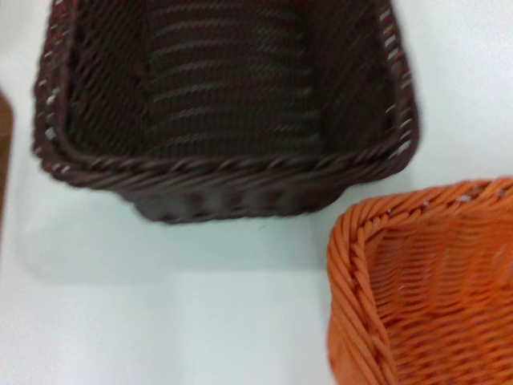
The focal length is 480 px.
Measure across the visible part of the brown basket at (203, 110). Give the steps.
True span ≈ 20.9 cm
Edge pixels: (36, 111), (415, 111)
Span in pixels = 415 − 36 = 379 px
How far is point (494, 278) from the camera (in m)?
0.34
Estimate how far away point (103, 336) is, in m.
0.32
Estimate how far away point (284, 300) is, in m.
0.34
